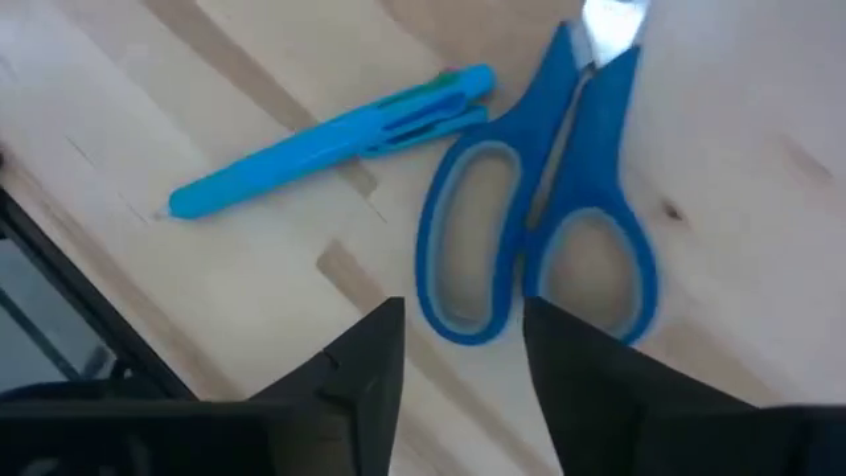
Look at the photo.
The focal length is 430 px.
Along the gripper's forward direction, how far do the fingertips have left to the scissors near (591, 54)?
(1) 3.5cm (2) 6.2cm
(1) 3.5cm
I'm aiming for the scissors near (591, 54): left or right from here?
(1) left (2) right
(2) right
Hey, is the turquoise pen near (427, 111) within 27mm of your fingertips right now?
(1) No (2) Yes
(1) No
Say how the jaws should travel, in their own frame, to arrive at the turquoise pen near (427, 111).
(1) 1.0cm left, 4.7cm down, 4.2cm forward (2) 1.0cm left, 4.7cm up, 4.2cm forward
(2) 1.0cm left, 4.7cm up, 4.2cm forward
